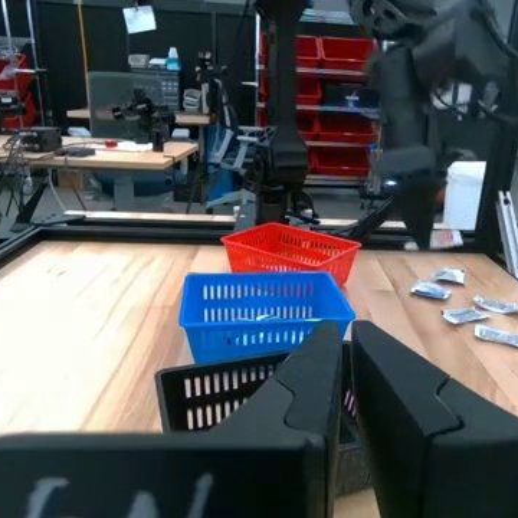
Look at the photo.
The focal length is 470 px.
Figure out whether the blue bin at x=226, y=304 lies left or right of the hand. Left.
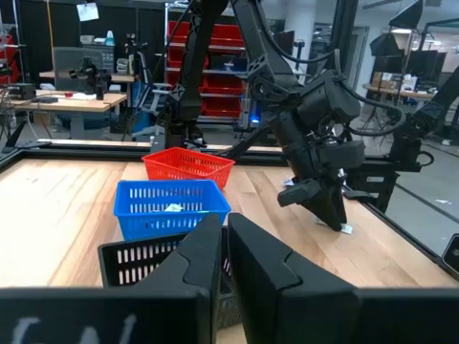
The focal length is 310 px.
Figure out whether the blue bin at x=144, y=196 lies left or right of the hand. Left.
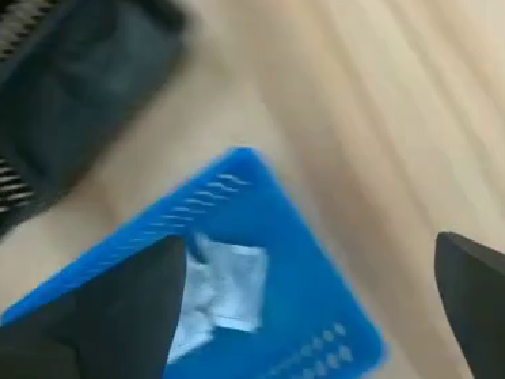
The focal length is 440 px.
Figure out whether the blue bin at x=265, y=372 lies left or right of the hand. Left.
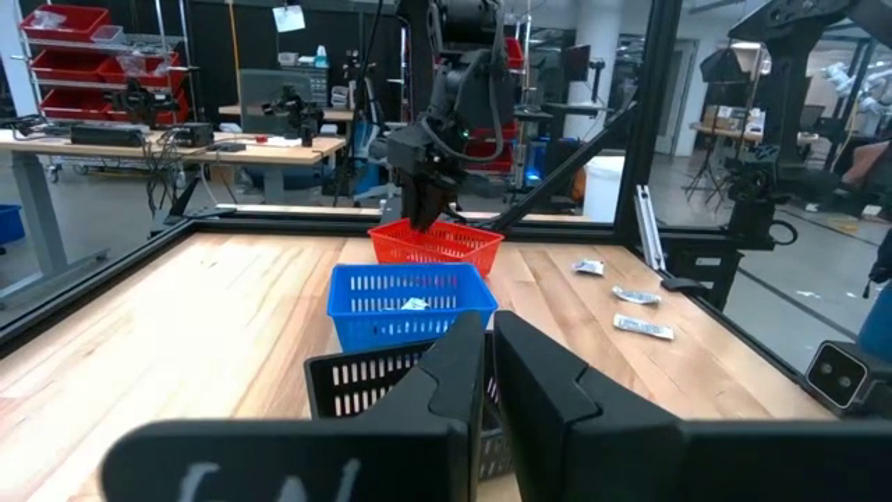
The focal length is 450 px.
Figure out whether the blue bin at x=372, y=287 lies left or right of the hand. Left.
